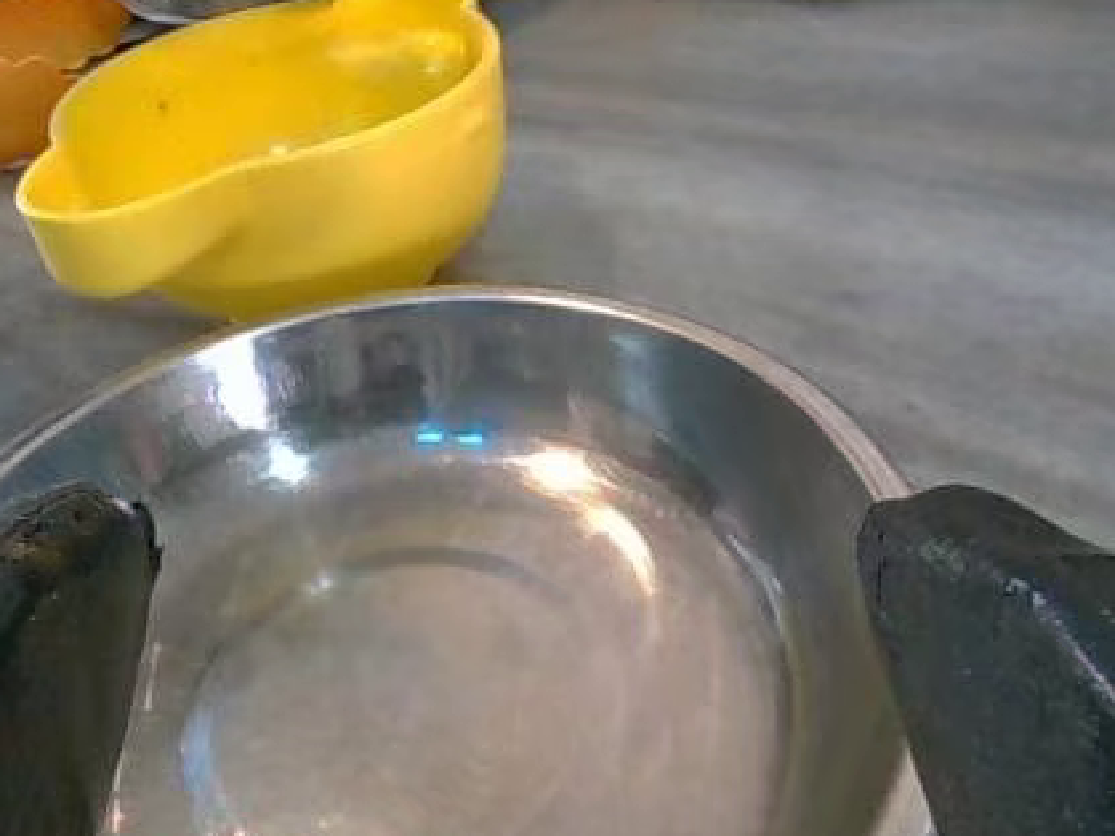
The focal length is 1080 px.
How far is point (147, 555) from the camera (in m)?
0.094
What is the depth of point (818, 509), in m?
0.169
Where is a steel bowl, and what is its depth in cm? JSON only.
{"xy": [514, 813], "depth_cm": 15.7}
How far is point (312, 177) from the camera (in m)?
0.220
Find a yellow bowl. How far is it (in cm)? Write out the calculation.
Pixel: (259, 174)
Edges: (26, 222), (501, 104)
Size in the image = √((501 − 26)² + (222 − 104)²) = 489 px
True size ≈ 10.6 cm
Distance = focal length × true size / size in the image = 1080 × 10.6 / 489 = 23.4 cm
